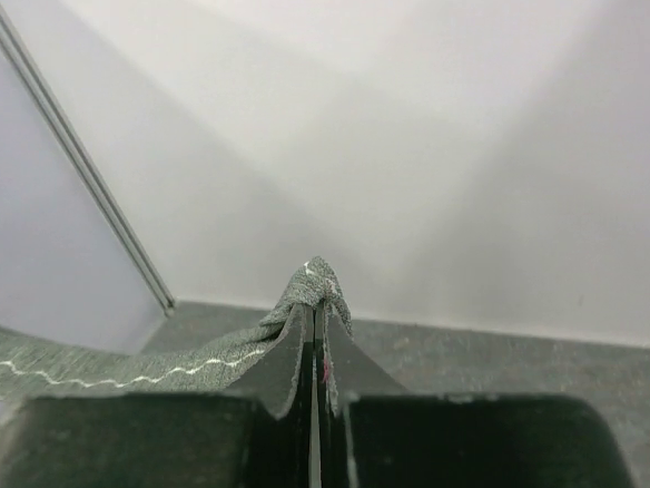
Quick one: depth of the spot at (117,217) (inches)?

40.6 inches

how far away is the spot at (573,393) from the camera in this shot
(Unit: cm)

70.3 centimetres

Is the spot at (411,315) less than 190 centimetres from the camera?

Yes

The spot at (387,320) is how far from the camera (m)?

0.928 metres

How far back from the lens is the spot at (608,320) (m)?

0.751 metres

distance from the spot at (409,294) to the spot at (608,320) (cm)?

34.8 centimetres

